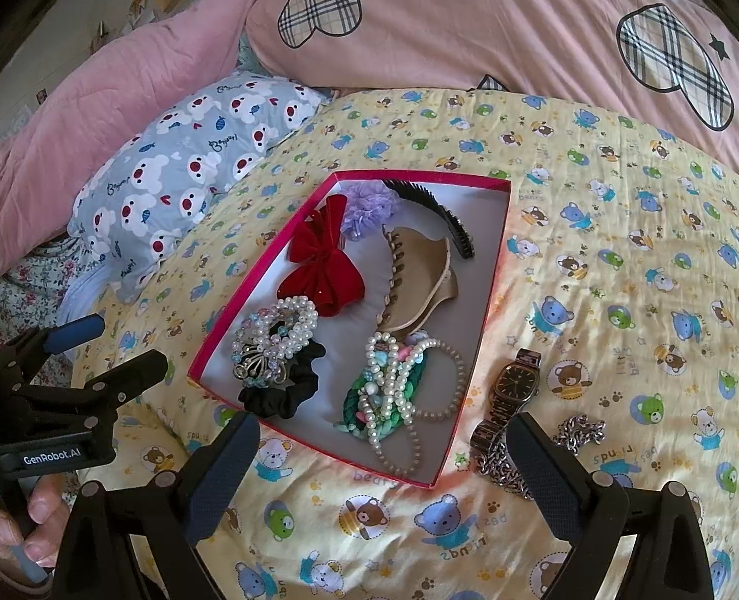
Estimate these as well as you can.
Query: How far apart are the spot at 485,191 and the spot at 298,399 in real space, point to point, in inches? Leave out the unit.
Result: 10.5
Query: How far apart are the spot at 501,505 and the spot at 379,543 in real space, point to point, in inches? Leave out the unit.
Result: 2.9
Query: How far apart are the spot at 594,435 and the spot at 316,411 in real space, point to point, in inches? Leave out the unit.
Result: 7.4
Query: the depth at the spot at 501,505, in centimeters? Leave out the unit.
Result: 13.6
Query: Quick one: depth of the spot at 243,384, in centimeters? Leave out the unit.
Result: 21.5
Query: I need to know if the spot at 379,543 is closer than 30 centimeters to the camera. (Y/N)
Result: Y.
